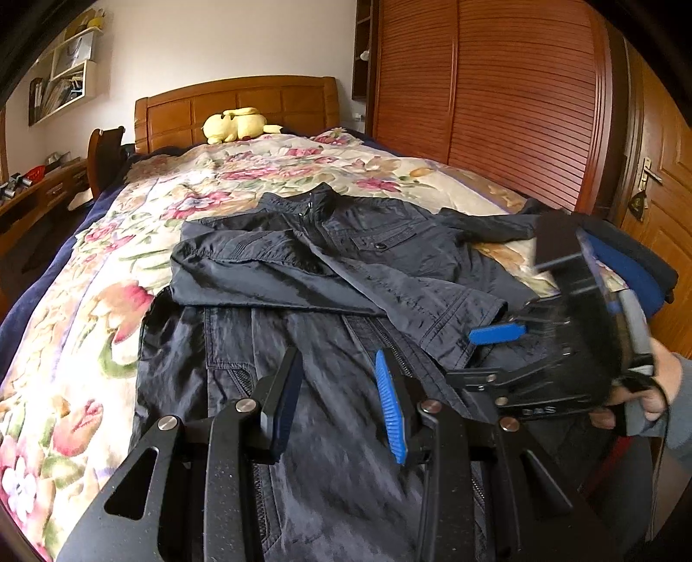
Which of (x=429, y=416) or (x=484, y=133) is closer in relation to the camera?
(x=429, y=416)

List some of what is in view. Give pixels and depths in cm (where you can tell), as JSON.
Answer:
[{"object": "wardrobe", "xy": [497, 95], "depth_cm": 67.0}, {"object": "headboard", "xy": [238, 103], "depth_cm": 131.5}, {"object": "dark jacket", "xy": [329, 267], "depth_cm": 36.3}, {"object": "bed", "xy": [65, 311]}, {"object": "floral bedspread", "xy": [87, 276]}]

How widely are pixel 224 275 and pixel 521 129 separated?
1.031 meters

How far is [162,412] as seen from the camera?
0.178 metres

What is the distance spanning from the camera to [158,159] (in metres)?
1.085

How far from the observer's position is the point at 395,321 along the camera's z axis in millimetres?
276

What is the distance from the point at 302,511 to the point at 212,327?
211 mm

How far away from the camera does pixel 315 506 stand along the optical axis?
12.7 centimetres

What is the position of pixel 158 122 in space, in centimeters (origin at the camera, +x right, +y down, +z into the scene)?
(-114.0, -106.5, 113.6)

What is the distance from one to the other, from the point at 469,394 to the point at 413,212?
42.0cm

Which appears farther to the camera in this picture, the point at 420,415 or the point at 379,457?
the point at 379,457

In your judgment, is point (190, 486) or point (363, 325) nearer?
point (190, 486)

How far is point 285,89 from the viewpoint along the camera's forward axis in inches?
54.78

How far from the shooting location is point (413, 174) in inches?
30.76

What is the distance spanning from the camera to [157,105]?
42.19 inches

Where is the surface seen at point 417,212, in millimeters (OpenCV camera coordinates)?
(166, -169, 531)

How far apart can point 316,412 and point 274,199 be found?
1.560ft

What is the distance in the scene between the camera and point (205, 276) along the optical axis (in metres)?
0.329
